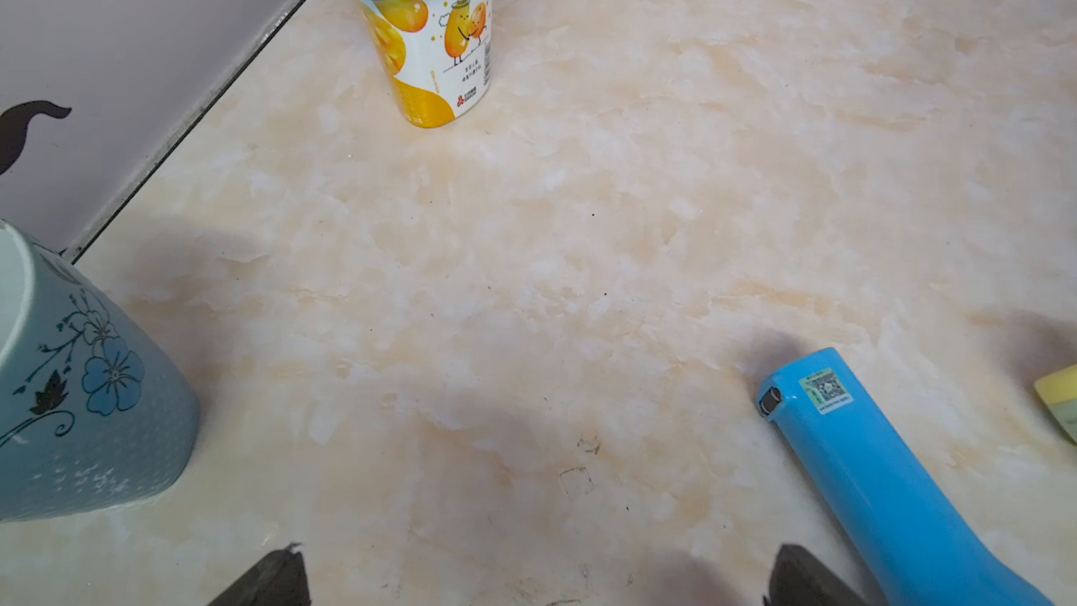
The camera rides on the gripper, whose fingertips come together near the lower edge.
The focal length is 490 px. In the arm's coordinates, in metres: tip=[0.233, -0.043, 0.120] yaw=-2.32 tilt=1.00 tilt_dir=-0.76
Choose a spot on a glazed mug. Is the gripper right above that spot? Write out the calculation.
Glazed mug: pixel (4, 401)
Going straight down, the gripper lands at: (526, 597)
Gap right in the picture ~ -0.138 m
Gap up in the picture ~ 0.041 m
Picture right, in the arm's axes = (cos(yaw), sin(yaw)) = (cos(-2.32), sin(-2.32)) = (-0.681, -0.732)
Picture up, in the arm's axes = (-sin(yaw), cos(yaw)) = (0.732, -0.681)
Move = gap right * picture right + gap up * picture up = -0.138 * (-0.681, -0.732) + 0.041 * (0.732, -0.681) = (0.124, 0.073) m
Goal = tip + move = (0.233, -0.043) + (0.124, 0.073) = (0.357, 0.030) m
Length of the move = sqrt(0.124**2 + 0.073**2) = 0.144 m
Lined up (within 0.02 m)? 0.144 >= 0.02, so no
